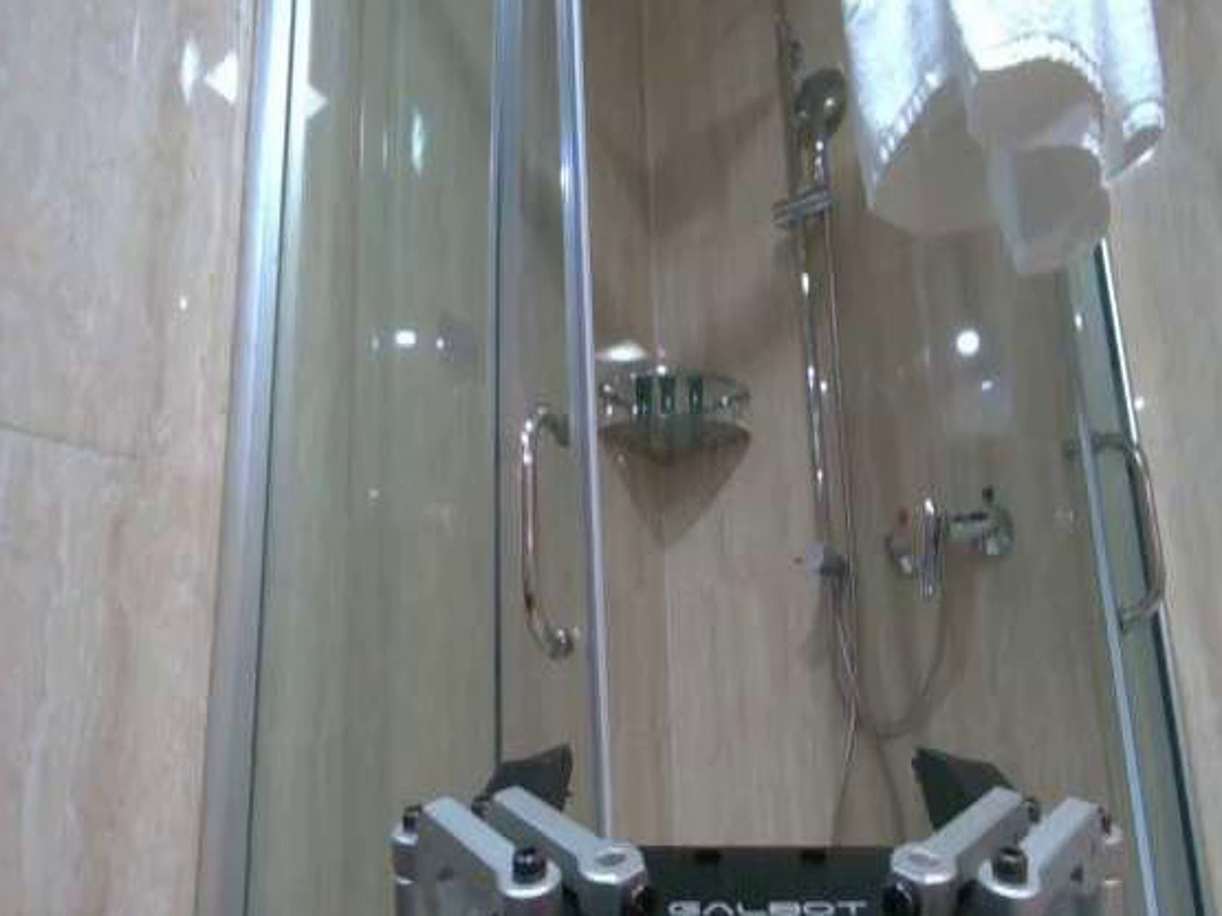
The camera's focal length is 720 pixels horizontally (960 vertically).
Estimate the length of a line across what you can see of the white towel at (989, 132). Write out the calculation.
Real size ≈ 24.9 cm
Edges: (857, 132), (1159, 132)
Size in pixels = 1159 − 857 = 302 px
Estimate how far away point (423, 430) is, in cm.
66.7
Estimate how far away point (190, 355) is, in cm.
76.3
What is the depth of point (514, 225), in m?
0.632
